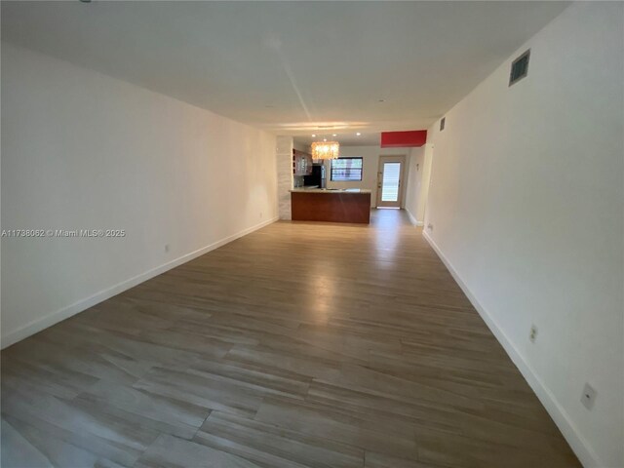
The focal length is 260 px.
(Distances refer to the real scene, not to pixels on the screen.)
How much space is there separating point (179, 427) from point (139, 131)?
10.3 feet

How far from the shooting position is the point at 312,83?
9.53ft

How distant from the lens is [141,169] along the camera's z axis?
10.4 feet

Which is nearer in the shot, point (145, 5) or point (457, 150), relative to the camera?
point (145, 5)

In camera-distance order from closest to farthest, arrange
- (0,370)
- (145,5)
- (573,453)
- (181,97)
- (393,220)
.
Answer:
(573,453)
(145,5)
(0,370)
(181,97)
(393,220)

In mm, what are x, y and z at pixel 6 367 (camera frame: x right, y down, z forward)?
(-2227, 970, 1874)

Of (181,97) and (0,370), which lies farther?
(181,97)

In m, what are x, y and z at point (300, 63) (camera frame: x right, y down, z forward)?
(-0.10, -1.58, 2.39)

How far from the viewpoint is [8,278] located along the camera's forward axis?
208 centimetres

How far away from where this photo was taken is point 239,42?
6.58 ft

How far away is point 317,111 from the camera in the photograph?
13.9 feet

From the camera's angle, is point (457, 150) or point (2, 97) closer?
point (2, 97)

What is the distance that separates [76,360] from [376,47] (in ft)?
11.1

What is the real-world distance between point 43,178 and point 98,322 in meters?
1.37

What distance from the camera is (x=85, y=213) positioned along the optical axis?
2592 millimetres

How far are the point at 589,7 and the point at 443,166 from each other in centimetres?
315

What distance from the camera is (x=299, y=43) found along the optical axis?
2.02m

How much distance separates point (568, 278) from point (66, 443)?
9.48ft

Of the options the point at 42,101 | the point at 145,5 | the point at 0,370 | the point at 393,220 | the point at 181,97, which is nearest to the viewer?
the point at 145,5

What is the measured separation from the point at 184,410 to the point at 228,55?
270cm

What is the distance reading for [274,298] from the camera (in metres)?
2.90

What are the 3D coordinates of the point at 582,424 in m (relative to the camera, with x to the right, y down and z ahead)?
(1.38, 0.97, 1.31)

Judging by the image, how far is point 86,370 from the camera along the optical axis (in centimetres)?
187
